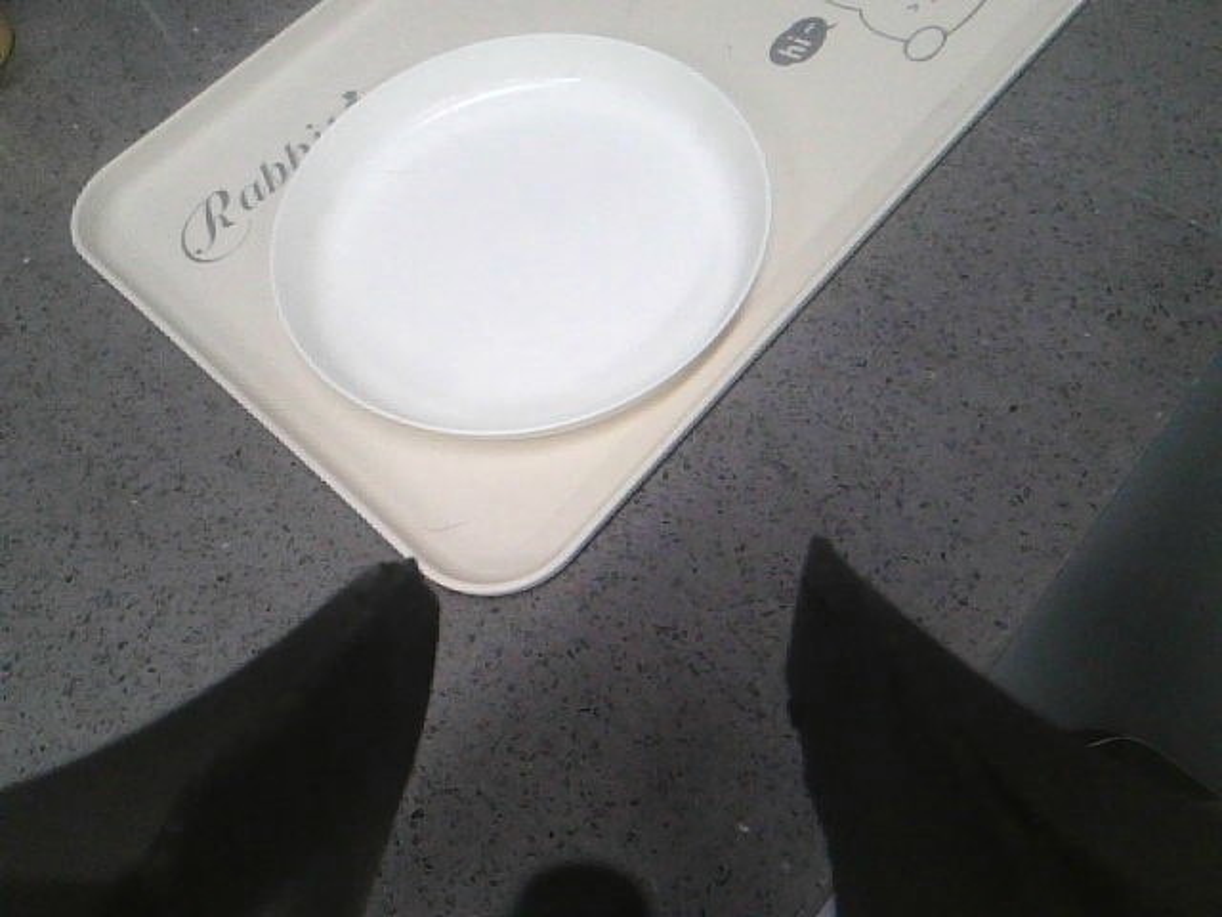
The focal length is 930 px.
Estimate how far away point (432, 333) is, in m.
0.344
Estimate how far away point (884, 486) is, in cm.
30.0
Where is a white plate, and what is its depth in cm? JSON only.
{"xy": [524, 230], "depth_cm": 36.2}
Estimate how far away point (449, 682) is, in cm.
28.7
